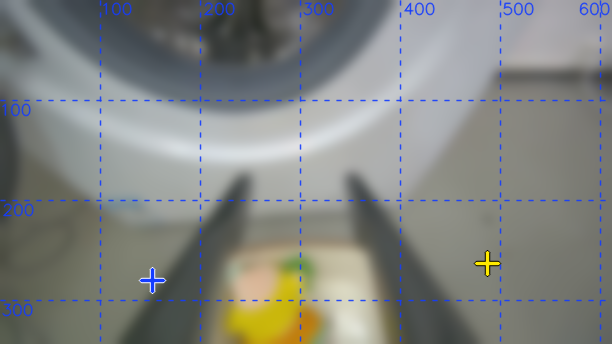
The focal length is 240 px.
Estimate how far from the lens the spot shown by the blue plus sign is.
47.3 centimetres
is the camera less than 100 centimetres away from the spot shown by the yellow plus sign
yep
